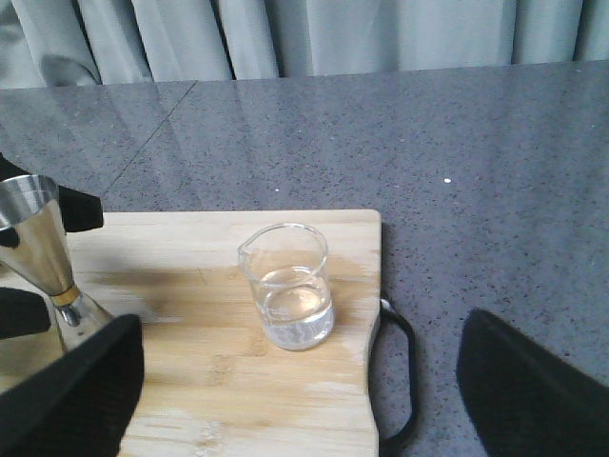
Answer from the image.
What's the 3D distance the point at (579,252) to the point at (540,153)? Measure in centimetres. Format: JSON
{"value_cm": 13.0}

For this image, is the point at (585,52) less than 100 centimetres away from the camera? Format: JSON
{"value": true}

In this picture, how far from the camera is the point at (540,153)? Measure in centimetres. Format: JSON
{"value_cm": 42.6}

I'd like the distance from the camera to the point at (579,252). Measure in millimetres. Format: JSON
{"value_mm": 327}

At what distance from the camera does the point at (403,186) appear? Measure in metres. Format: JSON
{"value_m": 0.414}

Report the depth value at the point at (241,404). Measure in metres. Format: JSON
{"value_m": 0.251}

